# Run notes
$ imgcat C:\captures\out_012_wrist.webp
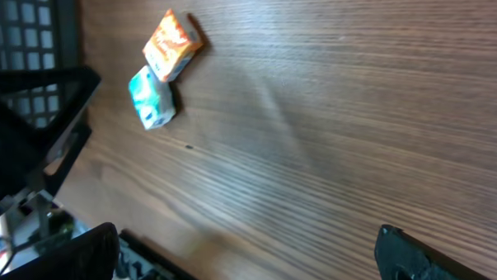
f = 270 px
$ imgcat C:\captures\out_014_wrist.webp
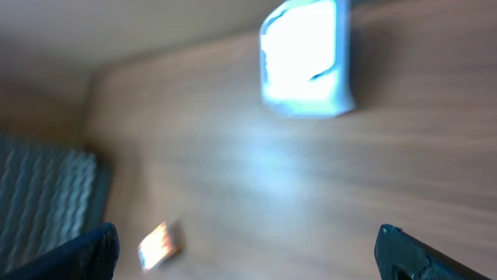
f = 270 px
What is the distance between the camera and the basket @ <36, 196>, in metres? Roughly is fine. 0.53m
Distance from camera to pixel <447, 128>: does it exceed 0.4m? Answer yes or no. No
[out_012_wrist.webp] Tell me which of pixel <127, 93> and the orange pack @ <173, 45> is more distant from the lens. Pixel <127, 93>
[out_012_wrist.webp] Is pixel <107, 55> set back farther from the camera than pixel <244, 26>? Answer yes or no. Yes
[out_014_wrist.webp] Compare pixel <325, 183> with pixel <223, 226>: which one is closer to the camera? Pixel <325, 183>
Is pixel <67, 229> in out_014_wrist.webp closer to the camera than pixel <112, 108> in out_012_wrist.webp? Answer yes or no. No
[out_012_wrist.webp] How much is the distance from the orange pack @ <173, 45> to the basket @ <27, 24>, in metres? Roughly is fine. 0.29m
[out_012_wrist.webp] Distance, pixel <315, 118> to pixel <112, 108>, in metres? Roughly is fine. 0.36m
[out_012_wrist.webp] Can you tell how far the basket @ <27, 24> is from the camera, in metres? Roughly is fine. 0.41m
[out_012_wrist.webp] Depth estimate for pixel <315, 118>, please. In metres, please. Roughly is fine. 0.26m
